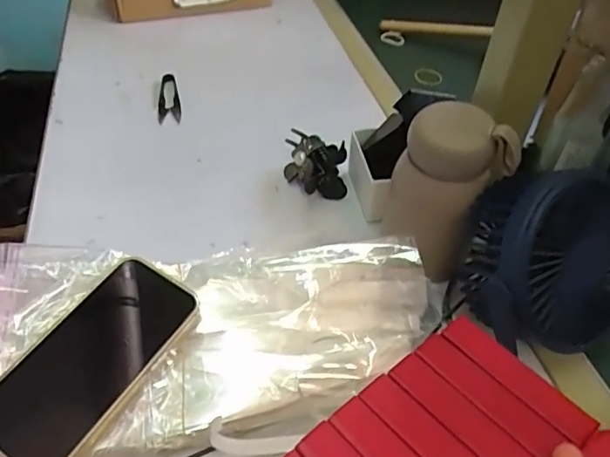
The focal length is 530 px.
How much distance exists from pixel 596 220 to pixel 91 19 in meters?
0.791

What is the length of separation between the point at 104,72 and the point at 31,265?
41.8 cm

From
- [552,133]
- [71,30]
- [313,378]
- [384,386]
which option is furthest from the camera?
[71,30]

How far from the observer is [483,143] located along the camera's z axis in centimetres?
37.9

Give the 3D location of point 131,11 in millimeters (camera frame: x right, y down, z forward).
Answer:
(-274, -341, 841)

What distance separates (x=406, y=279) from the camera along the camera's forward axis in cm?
41.5

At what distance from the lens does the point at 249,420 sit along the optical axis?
1.176 feet

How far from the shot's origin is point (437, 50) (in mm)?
906

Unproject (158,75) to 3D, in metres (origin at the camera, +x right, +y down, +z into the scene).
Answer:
(-0.195, -0.203, 0.707)

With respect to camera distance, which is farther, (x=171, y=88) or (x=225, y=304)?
(x=171, y=88)

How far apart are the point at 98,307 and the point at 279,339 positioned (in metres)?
1.274

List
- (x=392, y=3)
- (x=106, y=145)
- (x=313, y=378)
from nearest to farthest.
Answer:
(x=313, y=378) → (x=106, y=145) → (x=392, y=3)

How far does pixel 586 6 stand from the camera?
53.0cm

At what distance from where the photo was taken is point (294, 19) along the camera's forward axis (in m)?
0.876

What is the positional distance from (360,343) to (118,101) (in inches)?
18.36

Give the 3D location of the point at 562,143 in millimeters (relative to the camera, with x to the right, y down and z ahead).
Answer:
(250, -83, 519)

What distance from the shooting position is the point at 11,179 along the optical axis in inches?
33.38

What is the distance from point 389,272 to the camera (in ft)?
1.357

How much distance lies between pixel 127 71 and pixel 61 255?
40.8 centimetres

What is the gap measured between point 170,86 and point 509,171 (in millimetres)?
452

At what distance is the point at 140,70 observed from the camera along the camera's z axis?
28.75 inches

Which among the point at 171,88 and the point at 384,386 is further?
the point at 171,88
